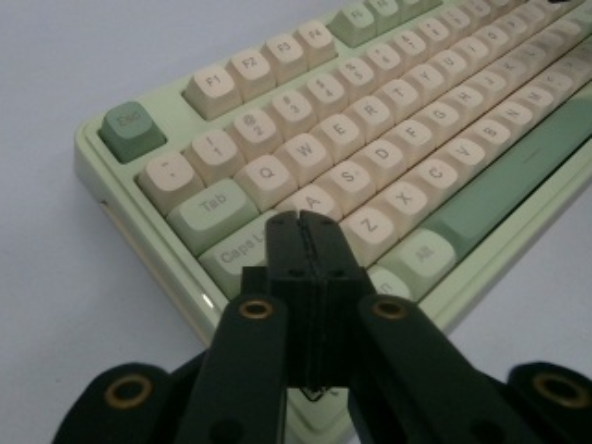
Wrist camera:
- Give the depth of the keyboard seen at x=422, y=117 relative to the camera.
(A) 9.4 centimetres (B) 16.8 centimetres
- B
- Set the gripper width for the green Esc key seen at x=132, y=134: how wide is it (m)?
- 0.020 metres.
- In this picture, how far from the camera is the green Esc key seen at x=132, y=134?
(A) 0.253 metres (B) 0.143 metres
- B
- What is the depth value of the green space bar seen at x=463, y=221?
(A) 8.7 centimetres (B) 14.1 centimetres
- B
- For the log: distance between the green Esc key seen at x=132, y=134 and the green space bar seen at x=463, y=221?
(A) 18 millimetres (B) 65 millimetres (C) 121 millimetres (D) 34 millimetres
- C
